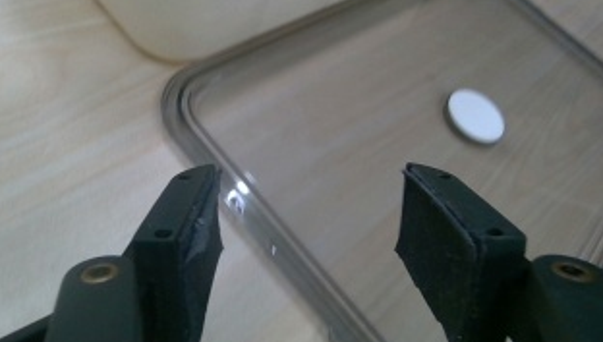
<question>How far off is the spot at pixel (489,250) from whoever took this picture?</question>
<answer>72 mm</answer>
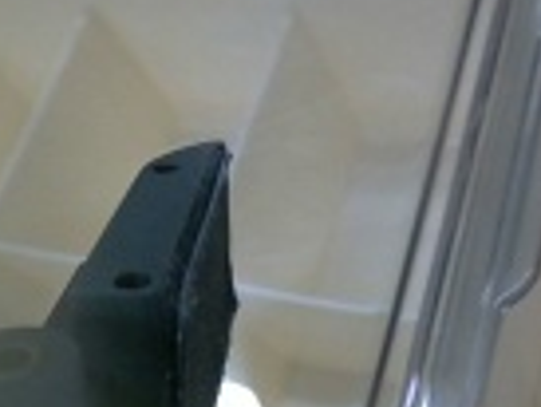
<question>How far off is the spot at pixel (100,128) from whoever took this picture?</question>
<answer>212 mm</answer>
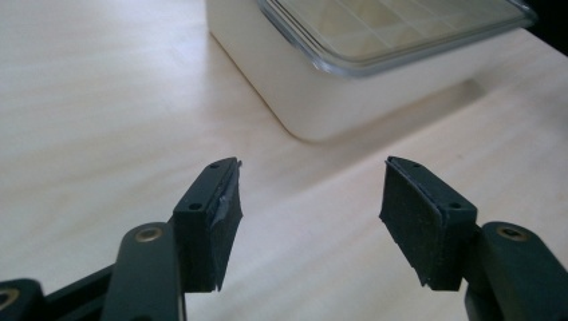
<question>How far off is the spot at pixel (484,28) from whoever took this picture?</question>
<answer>251 mm</answer>
